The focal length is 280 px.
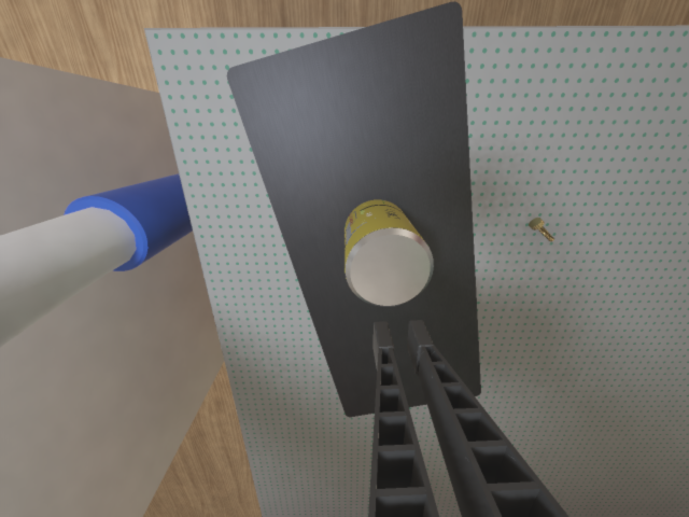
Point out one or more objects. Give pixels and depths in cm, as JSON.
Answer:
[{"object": "can", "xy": [384, 255], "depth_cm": 22.2}, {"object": "bolt", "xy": [537, 225], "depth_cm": 31.3}]

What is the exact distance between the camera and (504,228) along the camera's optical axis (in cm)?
32.9

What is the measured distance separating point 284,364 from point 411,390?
0.670 ft

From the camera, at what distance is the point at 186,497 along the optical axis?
181.8 cm

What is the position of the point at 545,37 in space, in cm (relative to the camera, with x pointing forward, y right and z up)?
(25.4, 18.4, 20.3)

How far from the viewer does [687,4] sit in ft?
2.599

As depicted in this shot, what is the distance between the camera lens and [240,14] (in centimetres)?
79.6

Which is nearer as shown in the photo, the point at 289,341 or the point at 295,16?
the point at 289,341

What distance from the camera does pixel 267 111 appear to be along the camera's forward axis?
0.909ft

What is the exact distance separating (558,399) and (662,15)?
3.777 feet

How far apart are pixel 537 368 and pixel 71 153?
2.780ft

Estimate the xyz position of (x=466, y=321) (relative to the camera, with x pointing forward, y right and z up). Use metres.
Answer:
(0.384, 0.170, -0.088)

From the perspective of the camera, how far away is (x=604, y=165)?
30.0 cm

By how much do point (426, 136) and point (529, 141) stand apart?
0.108m

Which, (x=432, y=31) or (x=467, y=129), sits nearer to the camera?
(x=432, y=31)

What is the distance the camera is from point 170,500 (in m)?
1.833

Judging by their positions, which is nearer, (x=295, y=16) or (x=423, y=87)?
(x=423, y=87)

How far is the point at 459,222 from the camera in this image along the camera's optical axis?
1.068 ft
